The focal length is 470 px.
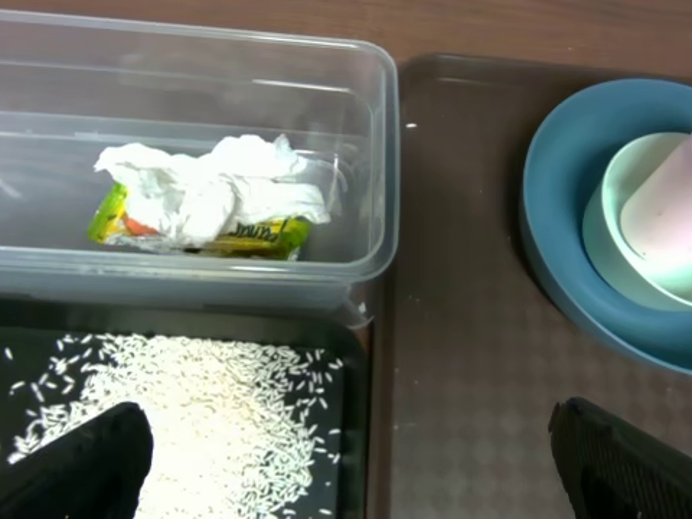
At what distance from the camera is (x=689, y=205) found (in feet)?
0.83

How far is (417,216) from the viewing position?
0.33 meters

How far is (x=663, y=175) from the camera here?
0.27 meters

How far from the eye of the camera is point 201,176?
0.28 m

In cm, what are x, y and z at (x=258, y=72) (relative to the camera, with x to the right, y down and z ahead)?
(-5.0, -10.7, 26.9)

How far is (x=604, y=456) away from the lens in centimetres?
7.8

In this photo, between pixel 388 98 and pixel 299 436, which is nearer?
pixel 388 98

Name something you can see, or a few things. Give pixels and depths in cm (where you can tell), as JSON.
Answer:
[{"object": "yellow-green wrapper", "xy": [250, 237], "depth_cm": 27.8}, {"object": "crumpled white napkin", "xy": [215, 182], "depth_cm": 27.6}, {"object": "clear tub", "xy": [374, 159]}]

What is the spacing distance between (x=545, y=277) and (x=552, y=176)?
82 mm

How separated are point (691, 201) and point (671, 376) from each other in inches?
4.71

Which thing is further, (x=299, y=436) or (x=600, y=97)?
(x=600, y=97)

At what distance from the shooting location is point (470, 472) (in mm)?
269

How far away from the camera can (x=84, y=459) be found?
0.07m

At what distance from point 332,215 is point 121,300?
13.4cm

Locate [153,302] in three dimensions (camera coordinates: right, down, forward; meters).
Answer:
(-0.108, 0.024, 0.262)

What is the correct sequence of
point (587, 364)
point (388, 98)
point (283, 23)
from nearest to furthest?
1. point (388, 98)
2. point (587, 364)
3. point (283, 23)

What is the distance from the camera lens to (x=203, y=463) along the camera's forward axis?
0.26m

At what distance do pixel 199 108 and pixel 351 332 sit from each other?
177 millimetres
